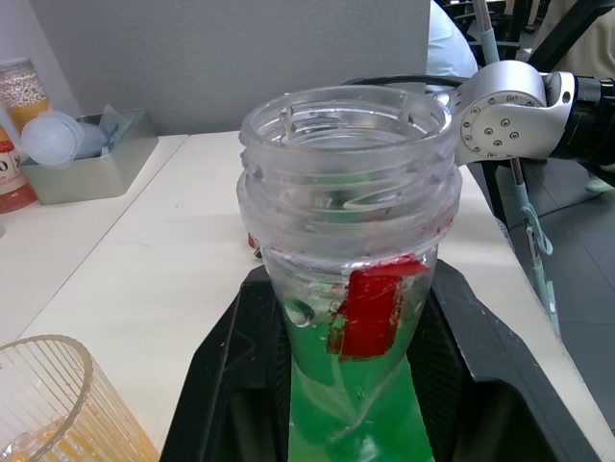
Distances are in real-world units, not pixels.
how far the point at (363, 372) from the point at (321, 412)
Answer: About 2.2 cm apart.
how far the point at (412, 333) from the point at (30, 98)
Answer: About 60.4 cm apart.
how far the point at (308, 334) from the point at (77, 286)
Answer: About 35.3 cm apart.
So how far away from us is the point at (363, 372) in this picture?
Answer: Estimated at 7.2 cm.
Which has more distance from the camera: the point at (77, 286) or the point at (566, 120)?
Answer: The point at (77, 286).
camera to the point at (412, 333) longer than camera to the point at (30, 98)? (Y/N)
Answer: N.
the depth at the point at (308, 334)?
Answer: Maybe 6.8 cm.
